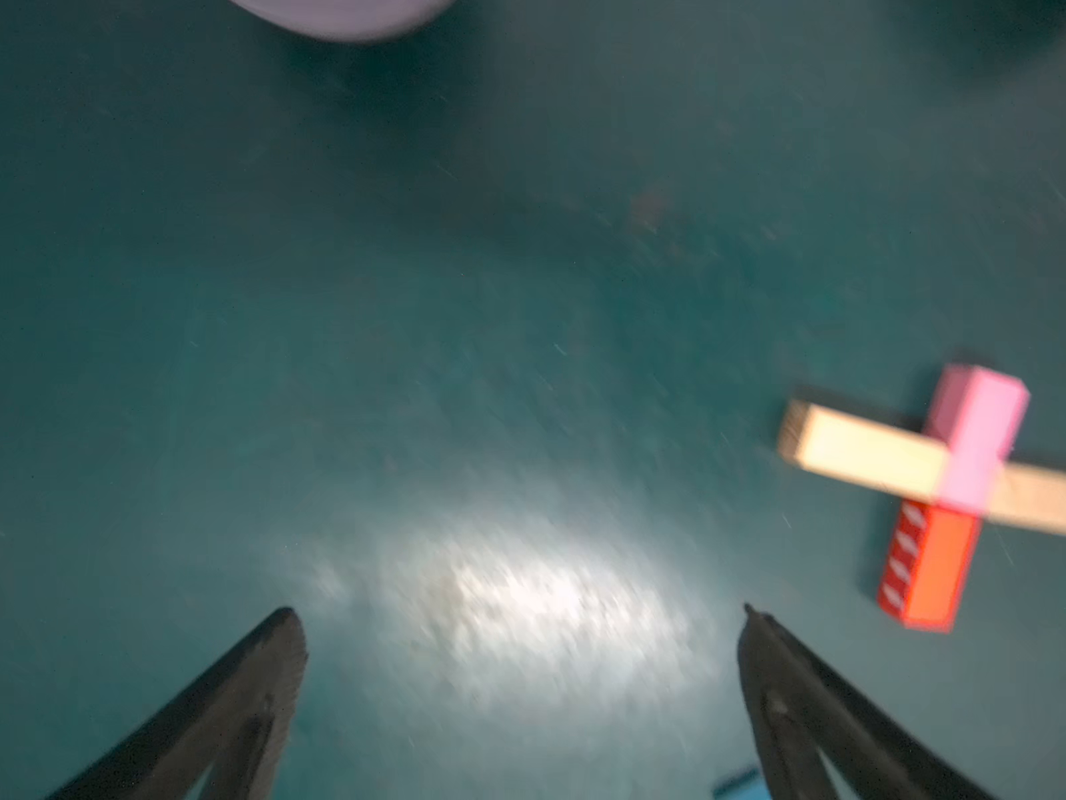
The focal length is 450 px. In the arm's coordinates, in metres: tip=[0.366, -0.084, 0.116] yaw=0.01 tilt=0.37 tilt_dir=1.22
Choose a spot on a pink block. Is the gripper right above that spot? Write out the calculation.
Pink block: pixel (981, 398)
Spot straight below the gripper: (489, 482)
Offset right in the picture ≈ 0.224 m
Offset up in the picture ≈ 0.033 m
Picture right, in the arm's axes = (cos(yaw), sin(yaw)) = (cos(0.01), sin(0.01)) = (1.000, 0.010)
Picture up, in the arm's axes = (-sin(yaw), cos(yaw)) = (-0.010, 1.000)
Move = offset right * picture right + offset up * picture up = 0.224 * (1.000, 0.010) + 0.033 * (-0.010, 1.000) = (0.224, 0.035) m
Goal = tip + move = (0.366, -0.084) + (0.224, 0.035) = (0.590, -0.049) m
Distance to move = sqrt(0.224^2 + 0.035^2) = 0.227 m
Lined up (within 0.02 m)? 0.227 >= 0.02, so no
